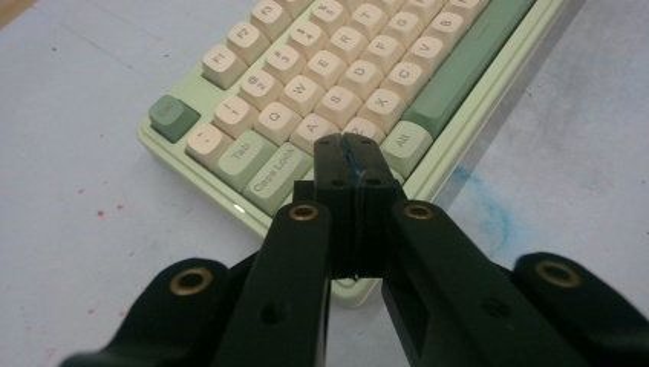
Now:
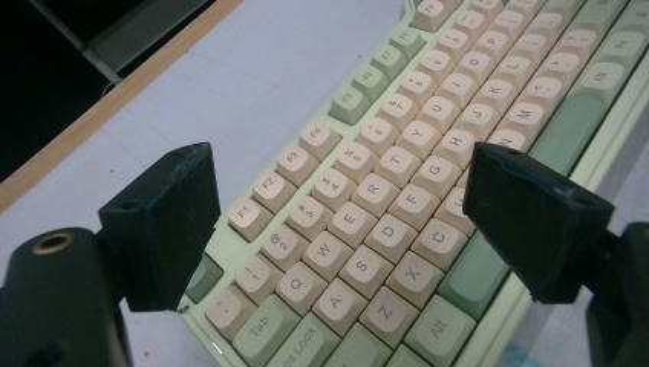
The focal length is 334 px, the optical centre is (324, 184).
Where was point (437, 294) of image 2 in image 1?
[401, 120]
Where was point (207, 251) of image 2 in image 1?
[182, 99]
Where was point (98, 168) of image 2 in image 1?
[36, 47]
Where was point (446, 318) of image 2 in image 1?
[409, 132]
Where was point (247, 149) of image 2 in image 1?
[211, 26]
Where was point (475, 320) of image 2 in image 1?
[433, 136]
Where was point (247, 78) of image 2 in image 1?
out of view
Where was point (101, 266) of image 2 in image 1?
on the gripper
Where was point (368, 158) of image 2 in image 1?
[340, 12]
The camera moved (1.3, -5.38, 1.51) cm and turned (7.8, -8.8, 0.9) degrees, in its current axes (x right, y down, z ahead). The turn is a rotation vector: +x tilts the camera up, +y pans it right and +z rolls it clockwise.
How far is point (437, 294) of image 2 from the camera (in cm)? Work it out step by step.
In image 1: (401, 120)
Lens distortion: small
Corrected for the turn = (401, 120) rotated by (-7.8, 8.8, -0.9) degrees = (455, 163)
Disparity in y = 163 - 294 = -131 px
Pixels from centre = 163 - 184 = -21 px
Depth = (focal length * move down - pixels from centre * move ahead) / disparity = (334 * (-5.38) - (-21) * 1.51) / (-131) = (-1796.92 - (-31.71)) / (-131) = -1765.21 / (-131) = 13.5 cm
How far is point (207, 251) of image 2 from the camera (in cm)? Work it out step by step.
In image 1: (182, 99)
Lens distortion: small
Corrected for the turn = (182, 99) rotated by (-7.8, 8.8, -0.9) degrees = (241, 151)
Disparity in y = 151 - 251 = -100 px
Pixels from centre = 151 - 184 = -33 px
Depth = (focal length * move down - pixels from centre * move ahead) / disparity = (334 * (-5.38) - (-33) * 1.51) / (-100) = (-1796.92 - (-49.83)) / (-100) = -1747.09 / (-100) = 17.5 cm
